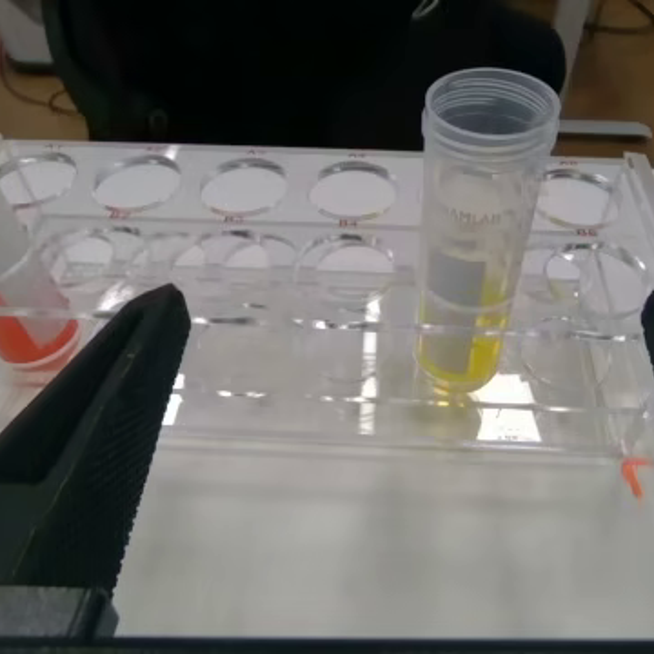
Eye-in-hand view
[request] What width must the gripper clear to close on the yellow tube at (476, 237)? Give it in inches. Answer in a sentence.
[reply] The span of the yellow tube at (476, 237) from edge to edge is 1 in.
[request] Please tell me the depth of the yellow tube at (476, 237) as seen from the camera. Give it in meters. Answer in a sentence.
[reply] The yellow tube at (476, 237) sits 0.16 m from the camera.
